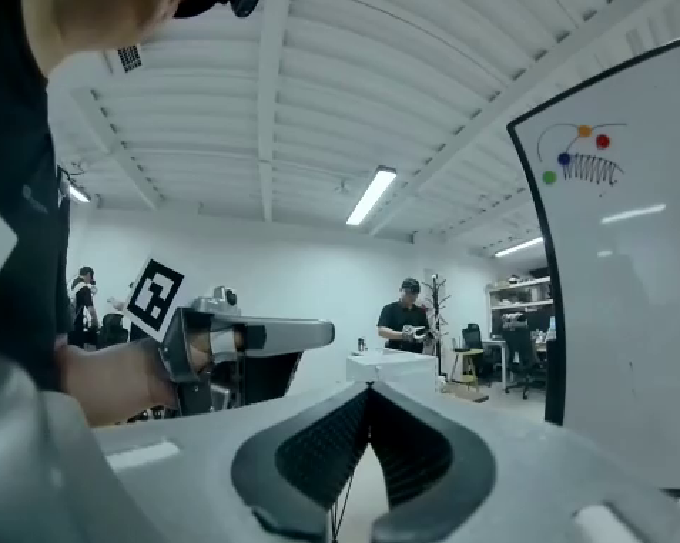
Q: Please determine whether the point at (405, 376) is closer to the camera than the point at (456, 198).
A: Yes.
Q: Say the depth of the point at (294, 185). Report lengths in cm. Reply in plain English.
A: The estimated depth of the point at (294, 185) from the camera is 276 cm.
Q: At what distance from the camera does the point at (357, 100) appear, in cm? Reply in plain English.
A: In this image, the depth of the point at (357, 100) is roughly 152 cm.
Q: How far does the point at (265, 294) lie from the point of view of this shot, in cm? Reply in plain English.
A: From where the picture was taken, the point at (265, 294) is about 311 cm away.
